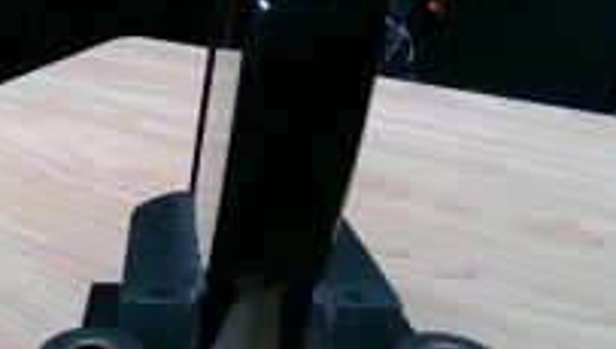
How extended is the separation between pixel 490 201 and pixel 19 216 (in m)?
0.281

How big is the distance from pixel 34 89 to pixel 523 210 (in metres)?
0.421

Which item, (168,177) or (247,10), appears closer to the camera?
(247,10)

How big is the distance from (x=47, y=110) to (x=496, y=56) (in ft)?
5.048

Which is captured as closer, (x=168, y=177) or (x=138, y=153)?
(x=168, y=177)

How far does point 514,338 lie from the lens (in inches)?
11.97

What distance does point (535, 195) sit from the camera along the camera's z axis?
1.371 feet

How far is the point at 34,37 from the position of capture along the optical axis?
1.304m

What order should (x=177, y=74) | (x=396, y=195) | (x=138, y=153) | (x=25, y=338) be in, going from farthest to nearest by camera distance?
1. (x=177, y=74)
2. (x=138, y=153)
3. (x=396, y=195)
4. (x=25, y=338)

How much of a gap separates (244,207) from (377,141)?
406 millimetres

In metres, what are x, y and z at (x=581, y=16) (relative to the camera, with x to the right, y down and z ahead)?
(0.588, -0.344, 1.637)

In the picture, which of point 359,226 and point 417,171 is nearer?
point 359,226

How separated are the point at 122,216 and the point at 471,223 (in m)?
0.200

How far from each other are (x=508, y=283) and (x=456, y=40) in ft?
5.678

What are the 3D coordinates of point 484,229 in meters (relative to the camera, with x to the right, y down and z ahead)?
(0.093, 0.031, 0.383)

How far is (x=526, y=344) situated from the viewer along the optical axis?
0.990 feet

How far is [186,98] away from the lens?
0.556m

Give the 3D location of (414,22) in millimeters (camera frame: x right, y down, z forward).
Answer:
(279, -415, 1957)

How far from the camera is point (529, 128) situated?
501 millimetres

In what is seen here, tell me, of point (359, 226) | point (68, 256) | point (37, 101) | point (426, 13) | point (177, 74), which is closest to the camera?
point (68, 256)

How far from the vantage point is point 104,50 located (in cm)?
67.8

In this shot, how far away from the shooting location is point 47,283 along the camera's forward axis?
1.064 ft

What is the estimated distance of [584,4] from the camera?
1620 mm
